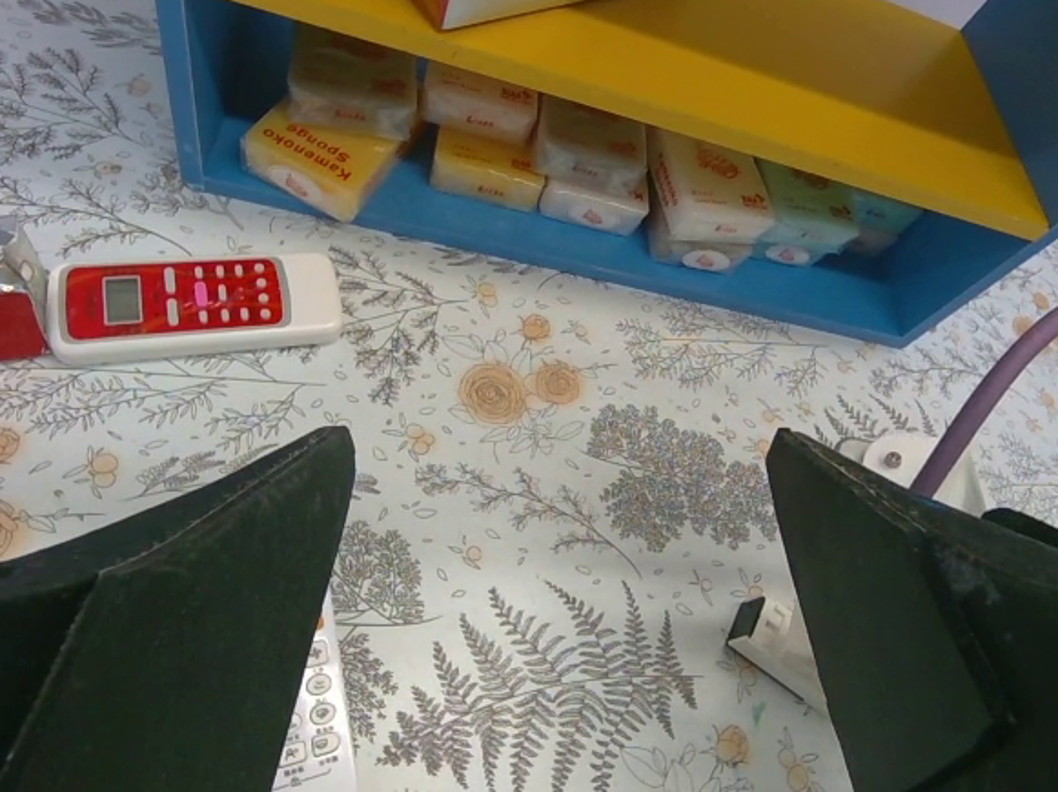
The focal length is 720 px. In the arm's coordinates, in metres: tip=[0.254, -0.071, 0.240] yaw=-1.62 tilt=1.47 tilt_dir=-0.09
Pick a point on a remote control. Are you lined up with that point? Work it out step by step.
Remote control: pixel (132, 310)
Where the gripper would land if lowered straight down: (389, 652)
Error right in the picture: about -0.148 m
Error up in the picture: about 0.141 m
Picture right, in the arm's axes = (cos(yaw), sin(yaw)) = (cos(-1.62), sin(-1.62)) = (-0.049, -0.999)
Picture up, in the arm's axes = (-sin(yaw), cos(yaw)) = (0.999, -0.049)
Move = error right * picture right + error up * picture up = -0.148 * (-0.049, -0.999) + 0.141 * (0.999, -0.049) = (0.148, 0.141) m
Goal = tip + move = (0.254, -0.071) + (0.148, 0.141) = (0.402, 0.070) m
Distance to move = sqrt(0.148^2 + 0.141^2) = 0.204 m
Lined up (within 0.02 m)? 0.204 >= 0.02, so no
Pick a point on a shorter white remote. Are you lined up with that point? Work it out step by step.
Shorter white remote: pixel (317, 760)
Where the gripper would land if lowered straight down: (389, 652)
Error right in the picture: about -0.024 m
Error up in the picture: about -0.046 m
Picture right, in the arm's axes = (cos(yaw), sin(yaw)) = (cos(-1.62), sin(-1.62)) = (-0.049, -0.999)
Picture up, in the arm's axes = (-sin(yaw), cos(yaw)) = (0.999, -0.049)
Move = error right * picture right + error up * picture up = -0.024 * (-0.049, -0.999) + (-0.046) * (0.999, -0.049) = (-0.045, 0.026) m
Goal = tip + move = (0.254, -0.071) + (-0.045, 0.026) = (0.209, -0.045) m
Distance to move = sqrt((-0.045)^2 + 0.026^2) = 0.052 m
Lined up (within 0.02 m)? 0.052 >= 0.02, so no
